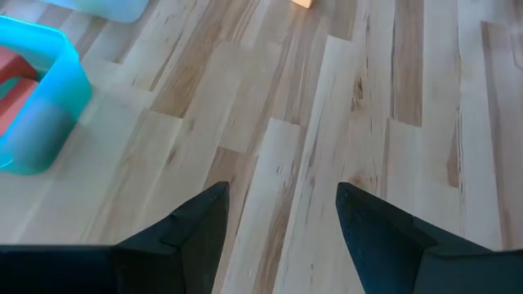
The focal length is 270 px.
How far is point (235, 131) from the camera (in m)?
0.28
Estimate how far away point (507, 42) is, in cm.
38.3
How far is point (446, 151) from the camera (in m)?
0.30
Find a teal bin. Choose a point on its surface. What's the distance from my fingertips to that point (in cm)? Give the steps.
Where the fingertips would meet: at (287, 195), depth ≈ 11.0 cm
Teal bin: at (33, 139), depth ≈ 21.6 cm
Ahead = object depth − fingertip depth = 21.6 − 11.0 = 10.6 cm
Right of the fingertips ≈ -20.0 cm
Down from the fingertips ≈ -2.8 cm
Straight-line distance = √(ahead² + right² + down²) = √(10.6² + (-20.0)² + (-2.8)²) = 22.8 cm
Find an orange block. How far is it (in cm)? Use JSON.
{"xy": [13, 101], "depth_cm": 25.0}
